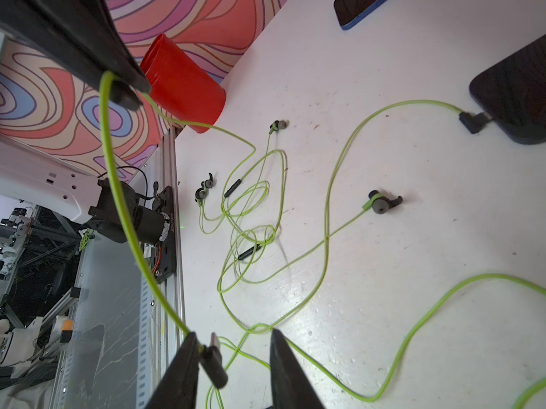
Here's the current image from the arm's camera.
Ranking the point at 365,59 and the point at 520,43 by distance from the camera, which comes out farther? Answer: point at 365,59
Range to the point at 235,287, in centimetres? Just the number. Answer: 31.7
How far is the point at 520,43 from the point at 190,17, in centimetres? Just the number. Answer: 51.6
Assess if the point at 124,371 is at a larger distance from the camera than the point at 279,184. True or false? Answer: true
